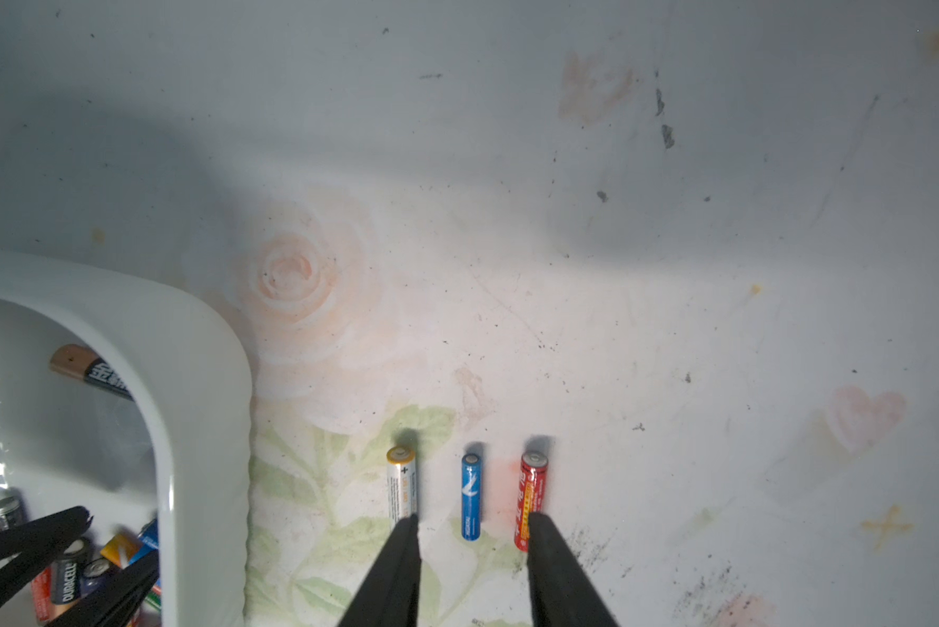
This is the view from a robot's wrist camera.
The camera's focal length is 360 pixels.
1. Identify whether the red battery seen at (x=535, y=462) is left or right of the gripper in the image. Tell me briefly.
I'm going with right.
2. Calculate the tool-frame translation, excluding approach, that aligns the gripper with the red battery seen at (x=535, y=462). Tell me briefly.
Go 35 mm right and 49 mm down.
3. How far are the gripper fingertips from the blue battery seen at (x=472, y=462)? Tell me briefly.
86 mm away.
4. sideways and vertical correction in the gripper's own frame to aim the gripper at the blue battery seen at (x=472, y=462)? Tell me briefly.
You'd move 4 mm right and 51 mm down.
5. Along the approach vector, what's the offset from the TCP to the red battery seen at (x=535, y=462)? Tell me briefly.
It's 68 mm.
